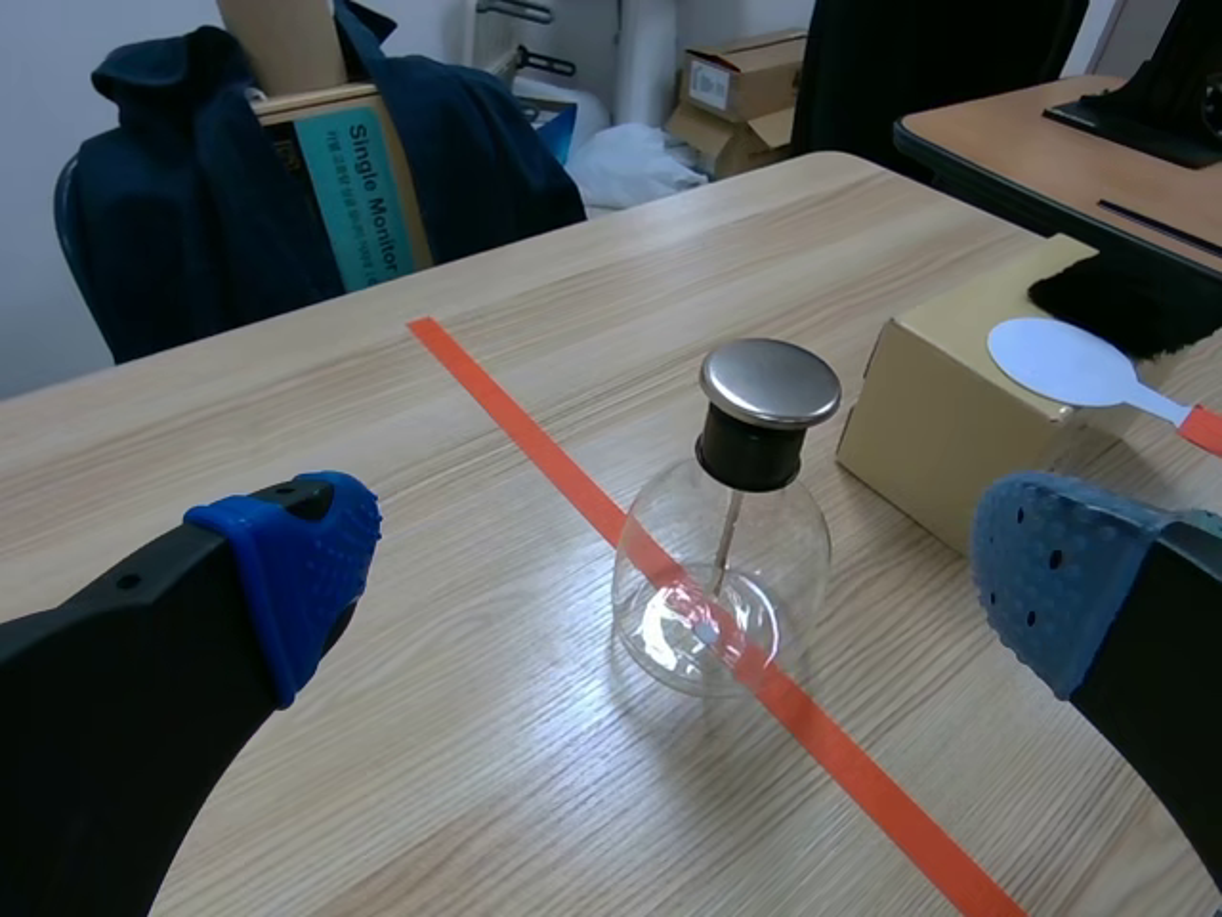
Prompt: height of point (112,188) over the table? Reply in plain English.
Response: Point (112,188) is 0.056 metres above the table.

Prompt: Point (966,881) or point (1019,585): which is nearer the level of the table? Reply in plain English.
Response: Of point (966,881) and point (1019,585), point (966,881) is lower.

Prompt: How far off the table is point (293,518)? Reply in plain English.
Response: Point (293,518) is 0.242 metres above the table.

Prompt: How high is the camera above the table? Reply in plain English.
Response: The lens's height over the table is 0.313 metres.

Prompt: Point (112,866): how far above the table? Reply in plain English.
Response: Measured up from the table, point (112,866) is at 0.237 metres.

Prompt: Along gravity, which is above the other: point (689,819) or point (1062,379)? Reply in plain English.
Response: Of point (689,819) and point (1062,379), point (1062,379) is higher.

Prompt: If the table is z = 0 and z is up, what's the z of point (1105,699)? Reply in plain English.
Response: Measured up from the table, point (1105,699) is at 0.234 metres.

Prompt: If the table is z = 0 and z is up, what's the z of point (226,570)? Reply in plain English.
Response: Measured up from the table, point (226,570) is at 0.245 metres.

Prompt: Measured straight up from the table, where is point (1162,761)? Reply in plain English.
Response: Point (1162,761) is 0.235 metres above the table.

